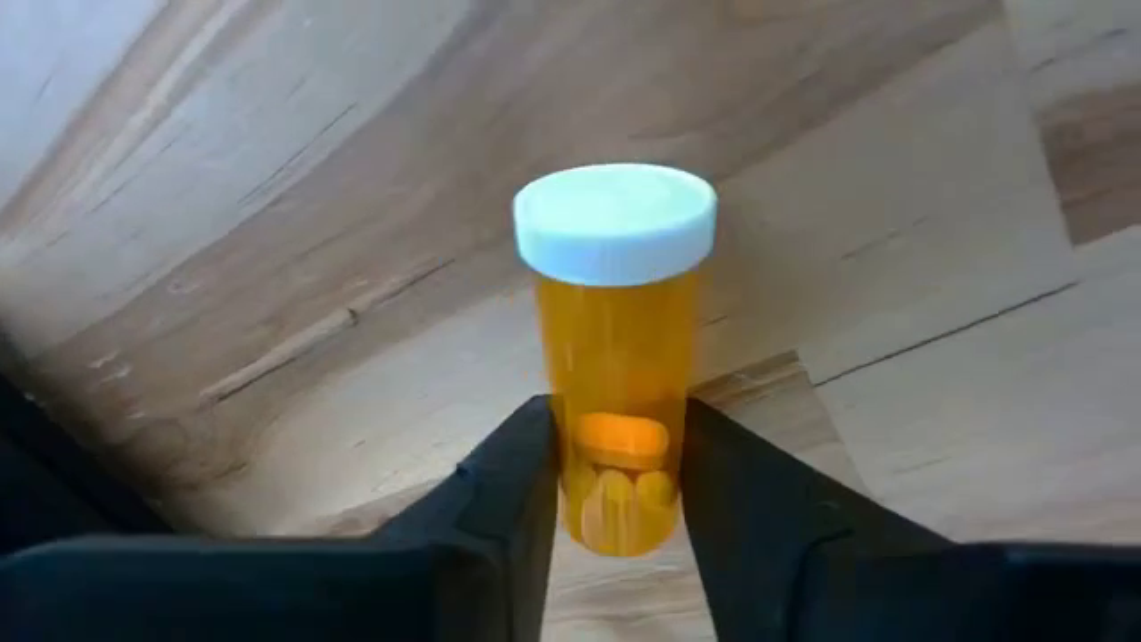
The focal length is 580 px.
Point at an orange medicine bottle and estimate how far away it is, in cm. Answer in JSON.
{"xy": [612, 220], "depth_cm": 7.1}
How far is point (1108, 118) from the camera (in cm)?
6.9
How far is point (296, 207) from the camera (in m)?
0.098
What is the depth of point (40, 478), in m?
0.135
